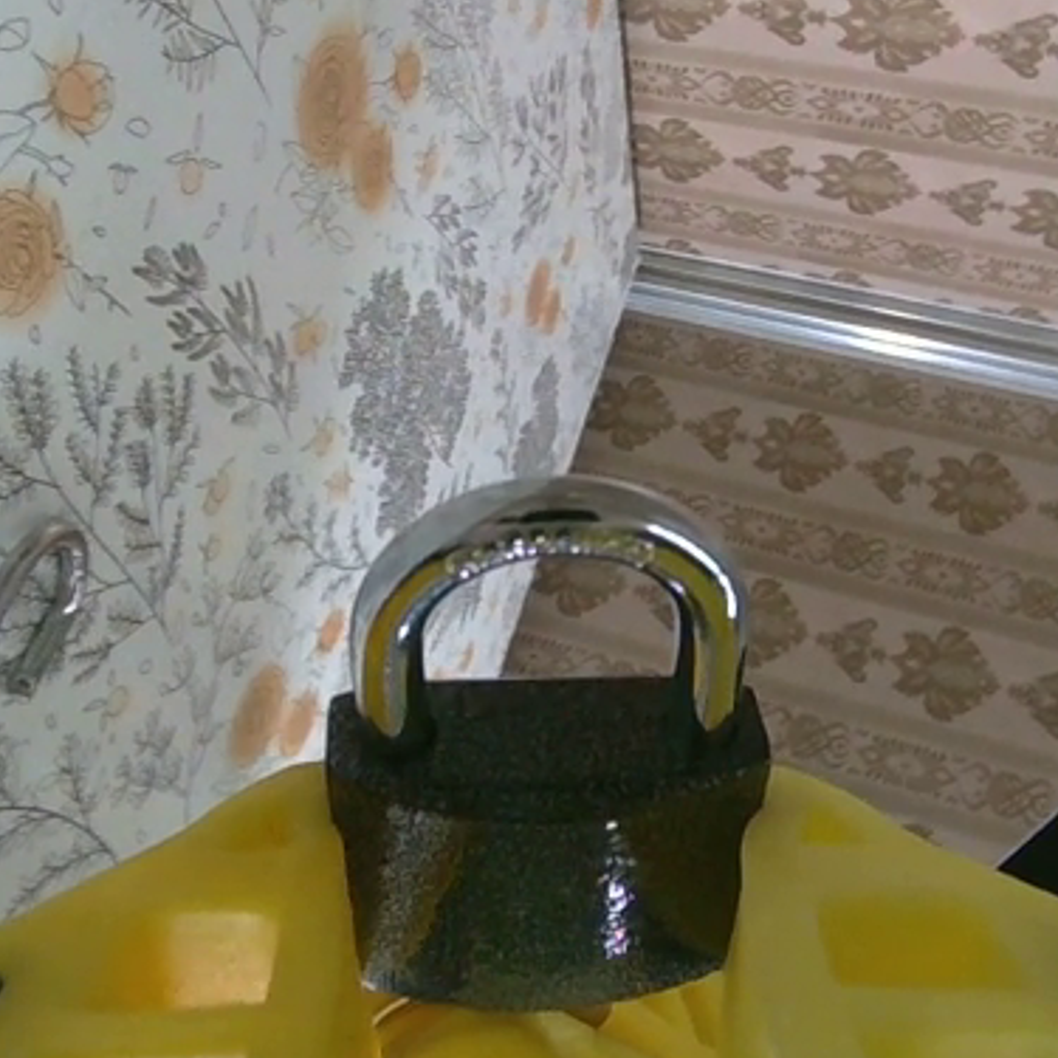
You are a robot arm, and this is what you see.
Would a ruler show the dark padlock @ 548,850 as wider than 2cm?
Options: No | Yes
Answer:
Yes
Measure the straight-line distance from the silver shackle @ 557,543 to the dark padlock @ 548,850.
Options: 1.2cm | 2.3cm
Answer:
2.3cm
